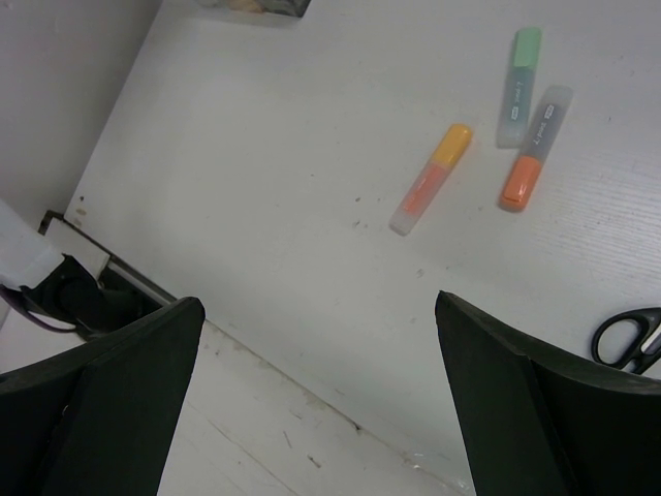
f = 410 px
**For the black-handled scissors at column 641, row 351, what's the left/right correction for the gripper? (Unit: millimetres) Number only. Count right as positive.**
239

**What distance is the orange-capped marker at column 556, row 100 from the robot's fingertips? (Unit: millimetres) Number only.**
344

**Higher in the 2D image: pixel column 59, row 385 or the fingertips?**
the fingertips

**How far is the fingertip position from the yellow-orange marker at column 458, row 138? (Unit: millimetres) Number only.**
303

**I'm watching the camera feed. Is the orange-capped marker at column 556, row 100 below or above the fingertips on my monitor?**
above

